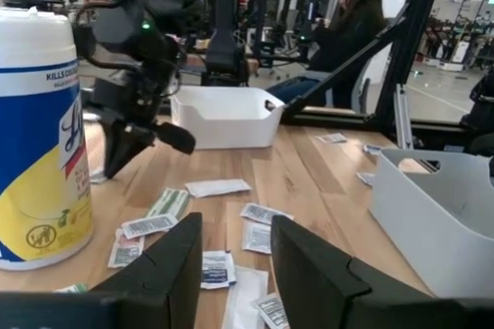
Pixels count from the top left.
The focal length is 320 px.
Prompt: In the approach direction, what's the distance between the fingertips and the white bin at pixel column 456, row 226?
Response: About 0.144 meters.

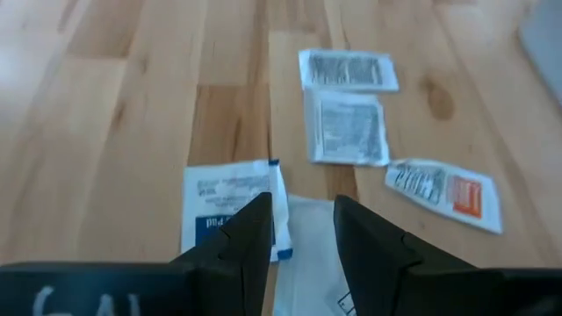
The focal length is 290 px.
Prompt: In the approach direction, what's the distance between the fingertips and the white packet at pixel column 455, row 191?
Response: About 0.042 meters.

